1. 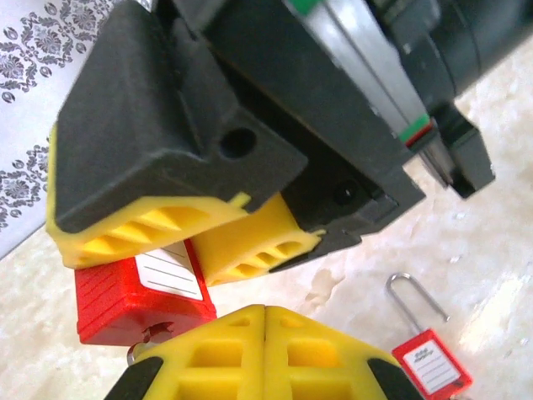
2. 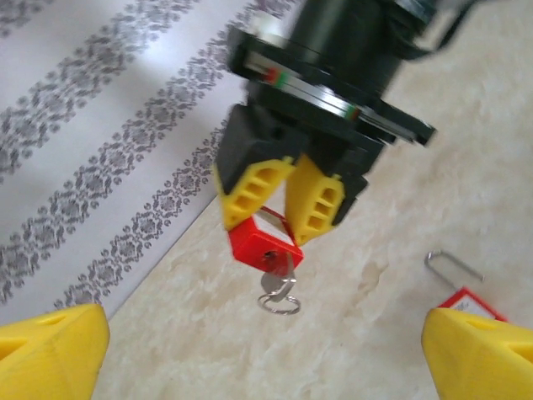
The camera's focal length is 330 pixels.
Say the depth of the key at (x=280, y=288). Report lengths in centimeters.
around 17.5 centimetres
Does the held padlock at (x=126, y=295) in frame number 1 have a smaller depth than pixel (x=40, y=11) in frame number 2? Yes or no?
yes
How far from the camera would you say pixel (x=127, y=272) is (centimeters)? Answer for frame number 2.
around 66.2 centimetres
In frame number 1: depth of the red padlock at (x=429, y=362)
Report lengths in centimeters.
around 25.5 centimetres
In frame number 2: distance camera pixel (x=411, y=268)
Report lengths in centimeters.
around 37.2 centimetres
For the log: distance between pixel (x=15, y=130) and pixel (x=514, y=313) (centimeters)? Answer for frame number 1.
around 62.8 centimetres
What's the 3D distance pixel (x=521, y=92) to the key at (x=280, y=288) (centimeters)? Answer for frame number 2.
around 47.1 centimetres
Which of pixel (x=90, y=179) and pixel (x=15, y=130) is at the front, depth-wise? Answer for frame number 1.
pixel (x=90, y=179)
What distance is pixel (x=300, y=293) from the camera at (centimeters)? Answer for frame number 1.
around 34.2 centimetres
